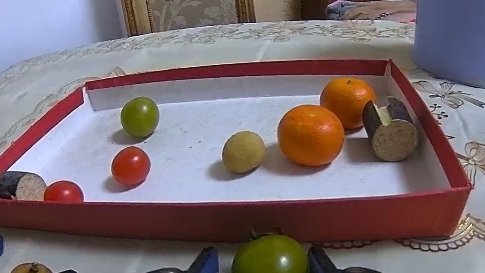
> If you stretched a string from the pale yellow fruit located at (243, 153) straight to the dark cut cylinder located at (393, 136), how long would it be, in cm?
roughly 9.8 cm
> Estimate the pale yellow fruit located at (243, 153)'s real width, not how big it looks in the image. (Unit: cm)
roughly 2.9 cm
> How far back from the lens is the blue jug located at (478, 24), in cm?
roughly 30.4 cm
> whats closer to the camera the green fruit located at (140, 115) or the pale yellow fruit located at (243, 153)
the pale yellow fruit
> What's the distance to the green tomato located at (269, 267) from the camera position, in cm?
roughly 12.4 cm
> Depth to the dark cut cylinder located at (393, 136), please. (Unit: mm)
roughly 219 mm
